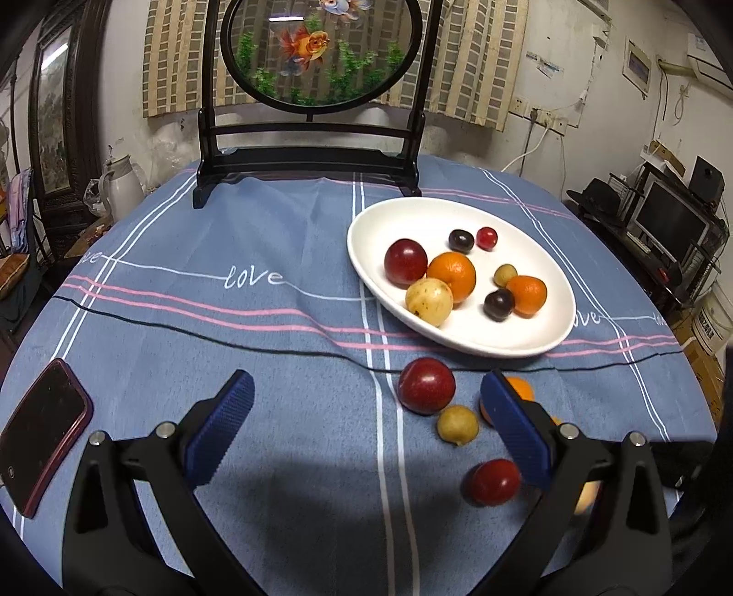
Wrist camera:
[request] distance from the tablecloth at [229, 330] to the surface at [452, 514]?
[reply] 208 mm.
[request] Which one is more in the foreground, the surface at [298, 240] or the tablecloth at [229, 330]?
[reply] The tablecloth at [229, 330].
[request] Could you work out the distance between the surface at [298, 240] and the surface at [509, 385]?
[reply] 264 mm.
